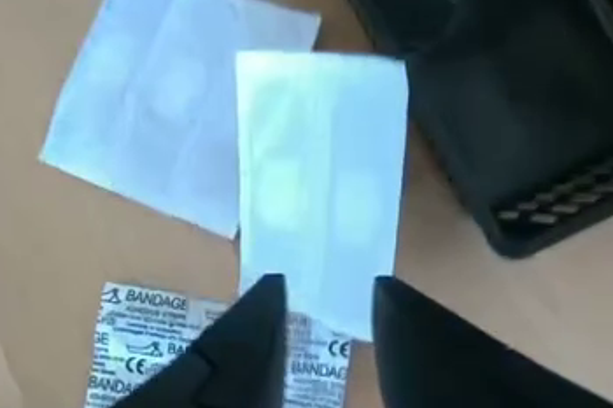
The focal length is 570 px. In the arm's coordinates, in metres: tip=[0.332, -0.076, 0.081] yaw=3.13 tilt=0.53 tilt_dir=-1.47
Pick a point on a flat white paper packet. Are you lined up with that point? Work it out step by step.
Flat white paper packet: pixel (319, 179)
Going straight down, the gripper lands at: (327, 300)
Error right in the image ≈ -0.002 m
Error up in the image ≈ 0.035 m
Image right, in the arm's axes = (cos(yaw), sin(yaw)) = (cos(3.13), sin(3.13)) = (-1.000, 0.012)
Image up, in the arm's axes = (-sin(yaw), cos(yaw)) = (-0.012, -1.000)
Move = error right × image right + error up × image up = -0.002 × (-1.000, 0.012) + 0.035 × (-0.012, -1.000) = (0.002, -0.035) m
Target = tip + move = (0.332, -0.076) + (0.002, -0.035) = (0.334, -0.111) m
Length of the move = √(0.002² + (-0.035)²) = 0.035 m
Lined up (within 0.02 m)? 0.035 ≥ 0.02, so no
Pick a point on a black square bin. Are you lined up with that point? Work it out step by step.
Black square bin: pixel (514, 49)
Going straight down, the gripper lands at: (327, 300)
Error right in the image ≈ 0.071 m
Error up in the image ≈ 0.093 m
Image right, in the arm's axes = (cos(yaw), sin(yaw)) = (cos(3.13), sin(3.13)) = (-1.000, 0.012)
Image up, in the arm's axes = (-sin(yaw), cos(yaw)) = (-0.012, -1.000)
Move = error right × image right + error up × image up = 0.071 × (-1.000, 0.012) + 0.093 × (-0.012, -1.000) = (-0.072, -0.092) m
Target = tip + move = (0.332, -0.076) + (-0.072, -0.092) = (0.260, -0.168) m
Length of the move = √((-0.072)² + (-0.092)²) = 0.117 m
Lined up (within 0.02 m)? 0.117 ≥ 0.02, so no
